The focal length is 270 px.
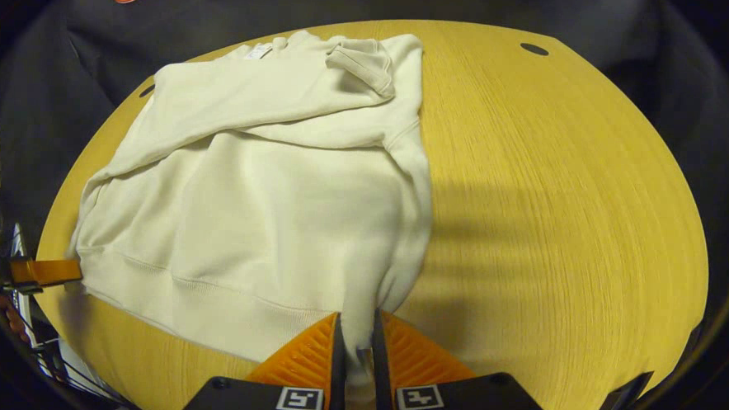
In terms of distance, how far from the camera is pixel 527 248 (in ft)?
0.514

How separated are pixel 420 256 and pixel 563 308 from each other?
11.4 centimetres

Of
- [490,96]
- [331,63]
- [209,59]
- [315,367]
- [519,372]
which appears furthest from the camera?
[209,59]

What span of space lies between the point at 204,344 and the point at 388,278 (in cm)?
14.4

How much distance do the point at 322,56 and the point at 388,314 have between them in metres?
0.364

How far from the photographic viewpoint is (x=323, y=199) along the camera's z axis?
18.7 cm

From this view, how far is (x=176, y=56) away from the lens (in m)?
0.497

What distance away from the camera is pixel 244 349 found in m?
0.137

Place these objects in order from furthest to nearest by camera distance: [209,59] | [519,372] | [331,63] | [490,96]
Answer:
1. [209,59]
2. [490,96]
3. [331,63]
4. [519,372]

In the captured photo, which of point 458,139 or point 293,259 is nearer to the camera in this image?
point 293,259

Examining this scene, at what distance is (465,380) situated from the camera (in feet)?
0.217

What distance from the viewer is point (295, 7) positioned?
0.416 meters

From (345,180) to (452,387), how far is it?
0.542ft

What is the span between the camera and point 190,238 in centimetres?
17.4

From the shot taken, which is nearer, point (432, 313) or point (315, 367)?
point (315, 367)

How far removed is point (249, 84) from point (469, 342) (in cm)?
37.0

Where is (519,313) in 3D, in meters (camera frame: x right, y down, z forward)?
(0.099, 0.078, 0.134)

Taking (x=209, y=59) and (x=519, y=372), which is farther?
(x=209, y=59)

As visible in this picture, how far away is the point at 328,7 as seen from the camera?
420 millimetres

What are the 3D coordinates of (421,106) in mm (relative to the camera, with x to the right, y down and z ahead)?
(60, -114, 251)

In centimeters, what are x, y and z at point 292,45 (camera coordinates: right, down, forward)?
(-12.5, -31.8, 37.4)

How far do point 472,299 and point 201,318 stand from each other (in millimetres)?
186

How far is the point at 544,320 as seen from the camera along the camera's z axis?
127 millimetres
